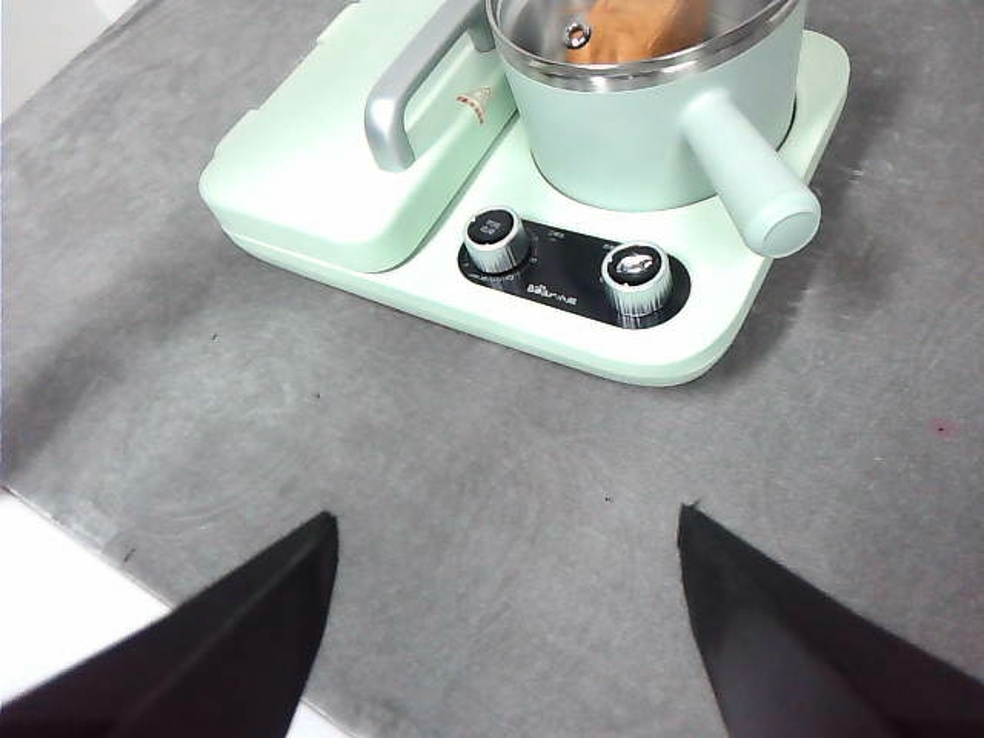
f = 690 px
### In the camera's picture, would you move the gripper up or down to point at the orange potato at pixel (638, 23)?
Up.

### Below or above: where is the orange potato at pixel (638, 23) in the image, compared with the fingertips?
Above.

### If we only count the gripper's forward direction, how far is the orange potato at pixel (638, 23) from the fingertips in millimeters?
269 millimeters.

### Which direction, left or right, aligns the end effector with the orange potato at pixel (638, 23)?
Right.

